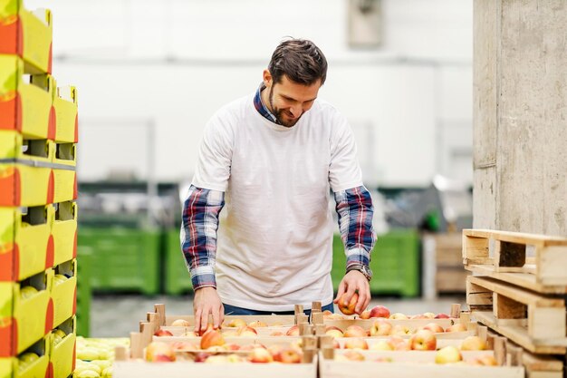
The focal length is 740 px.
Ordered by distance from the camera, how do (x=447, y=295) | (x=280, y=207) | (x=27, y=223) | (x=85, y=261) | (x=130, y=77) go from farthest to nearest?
1. (x=130, y=77)
2. (x=447, y=295)
3. (x=85, y=261)
4. (x=280, y=207)
5. (x=27, y=223)

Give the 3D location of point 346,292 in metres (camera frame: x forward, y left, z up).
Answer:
(2.64, -0.23, -0.37)

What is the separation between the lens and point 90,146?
11.6m

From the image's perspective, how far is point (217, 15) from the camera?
1238 cm

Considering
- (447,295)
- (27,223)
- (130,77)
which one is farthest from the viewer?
(130,77)

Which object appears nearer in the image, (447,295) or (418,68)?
(447,295)

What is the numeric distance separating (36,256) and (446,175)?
10747 mm

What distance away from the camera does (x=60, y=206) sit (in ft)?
8.27

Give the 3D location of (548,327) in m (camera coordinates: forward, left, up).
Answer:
(1.86, -0.67, -0.35)

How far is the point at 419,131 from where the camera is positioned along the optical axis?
12.4m

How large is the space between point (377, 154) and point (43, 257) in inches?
418

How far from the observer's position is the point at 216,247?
9.97ft

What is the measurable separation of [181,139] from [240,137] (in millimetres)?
9554

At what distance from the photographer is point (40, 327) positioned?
2066 millimetres

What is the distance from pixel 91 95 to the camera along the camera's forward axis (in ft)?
39.8

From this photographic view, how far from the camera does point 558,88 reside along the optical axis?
9.59 feet

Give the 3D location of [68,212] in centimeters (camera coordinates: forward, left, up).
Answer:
(251, 73, -8)

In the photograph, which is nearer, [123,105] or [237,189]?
[237,189]

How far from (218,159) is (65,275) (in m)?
0.73

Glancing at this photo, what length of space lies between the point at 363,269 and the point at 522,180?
30.5 inches

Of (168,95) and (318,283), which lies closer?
(318,283)

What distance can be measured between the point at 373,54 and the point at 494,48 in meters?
9.70

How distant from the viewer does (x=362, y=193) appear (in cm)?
290
